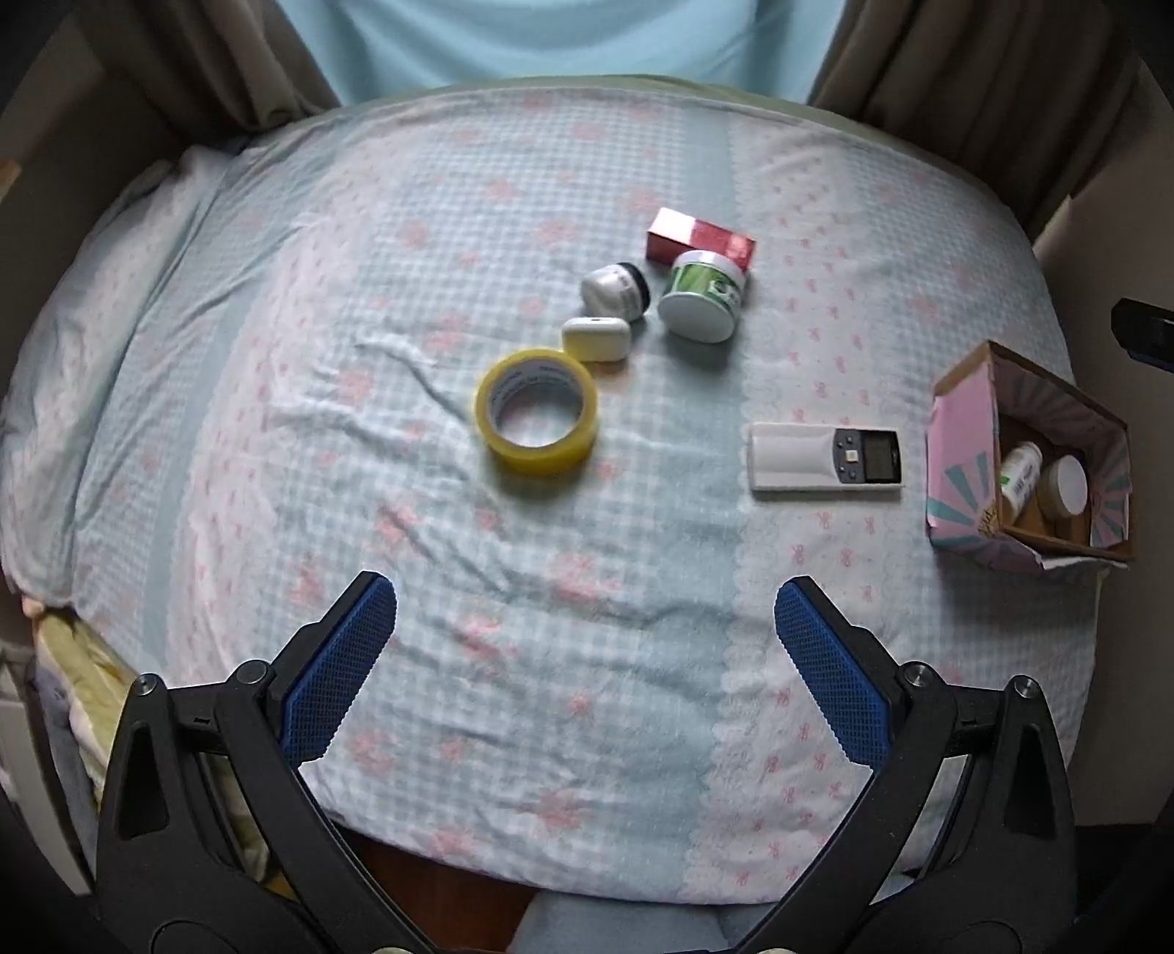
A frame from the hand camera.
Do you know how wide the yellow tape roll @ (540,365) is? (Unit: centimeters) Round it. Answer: 10 cm
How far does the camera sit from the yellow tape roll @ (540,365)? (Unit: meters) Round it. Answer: 0.37 m
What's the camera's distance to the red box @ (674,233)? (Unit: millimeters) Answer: 398 mm
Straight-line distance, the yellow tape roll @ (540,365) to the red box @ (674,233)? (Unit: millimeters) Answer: 187 mm
